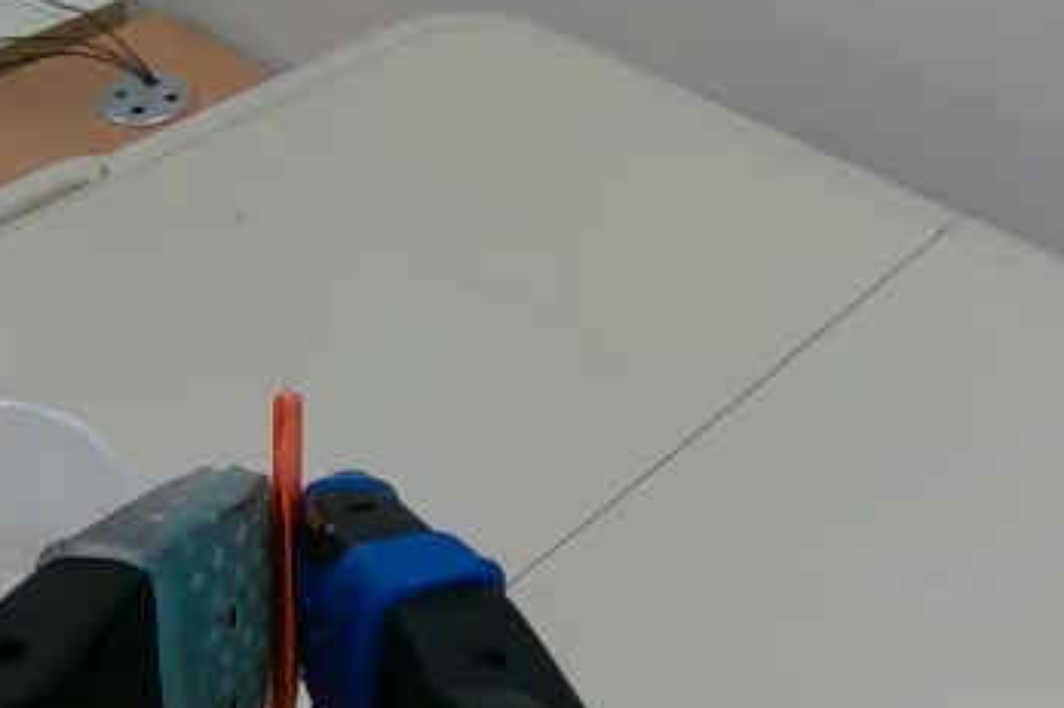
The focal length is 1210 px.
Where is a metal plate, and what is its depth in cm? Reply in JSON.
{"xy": [127, 102], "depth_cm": 94.4}
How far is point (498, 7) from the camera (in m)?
0.776
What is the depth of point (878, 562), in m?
0.362
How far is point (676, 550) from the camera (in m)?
0.367
